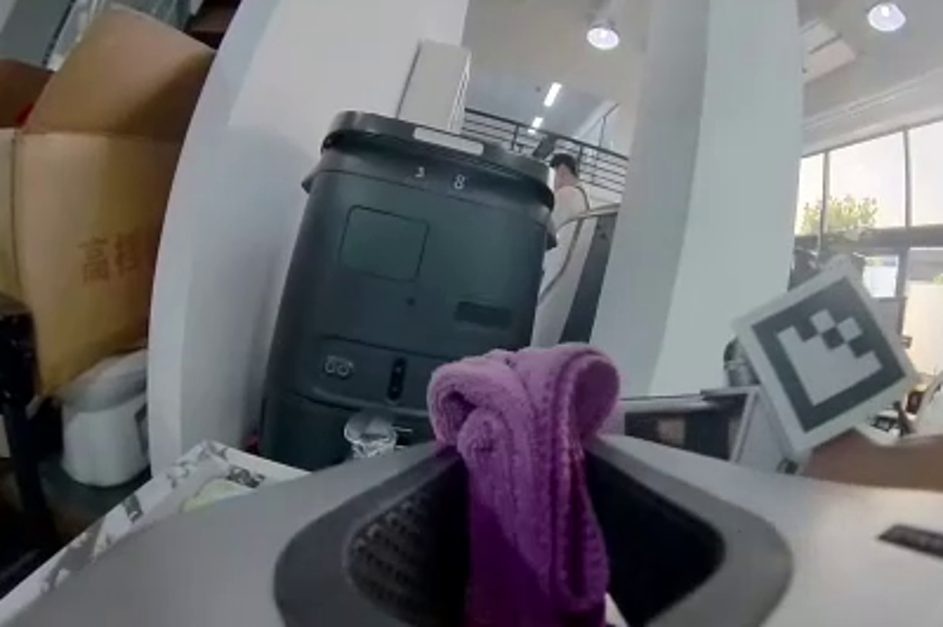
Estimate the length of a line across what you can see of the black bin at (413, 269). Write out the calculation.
Real span ≈ 52.3 cm
Edges: (285, 280), (532, 330)
Apparent span = √((532 − 285)² + (330 − 280)²) = 252 px
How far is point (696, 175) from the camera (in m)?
0.446
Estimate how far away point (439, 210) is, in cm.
68.0
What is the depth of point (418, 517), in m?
0.075
